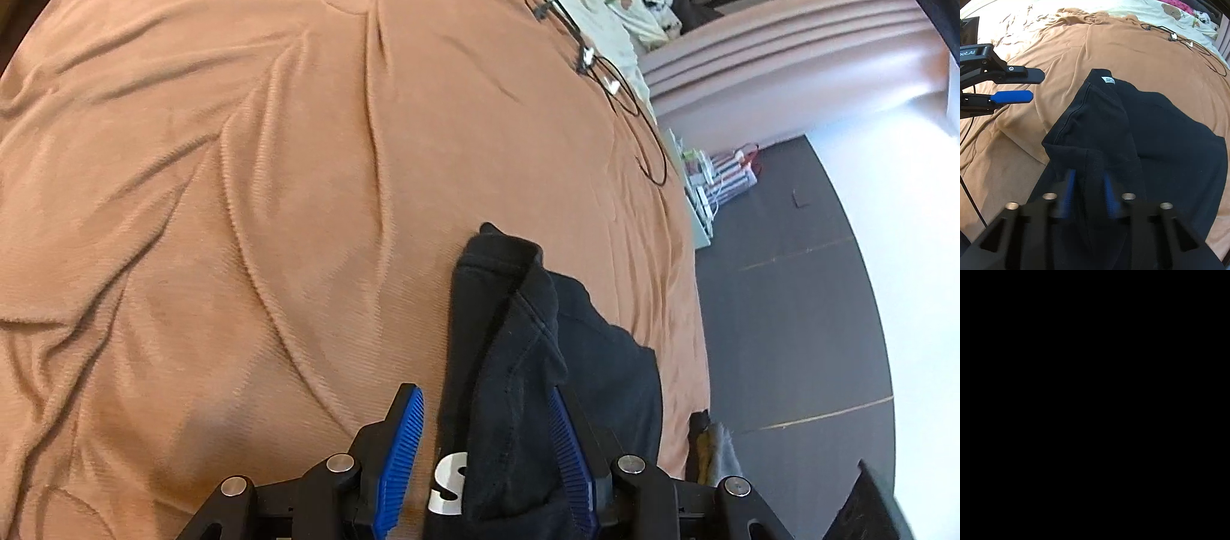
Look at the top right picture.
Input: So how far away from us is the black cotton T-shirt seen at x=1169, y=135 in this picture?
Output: 17.2 cm
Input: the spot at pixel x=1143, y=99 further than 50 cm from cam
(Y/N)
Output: N
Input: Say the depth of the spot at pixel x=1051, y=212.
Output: 6.5 cm
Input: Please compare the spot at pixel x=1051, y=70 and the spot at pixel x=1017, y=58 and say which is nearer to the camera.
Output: The spot at pixel x=1051, y=70
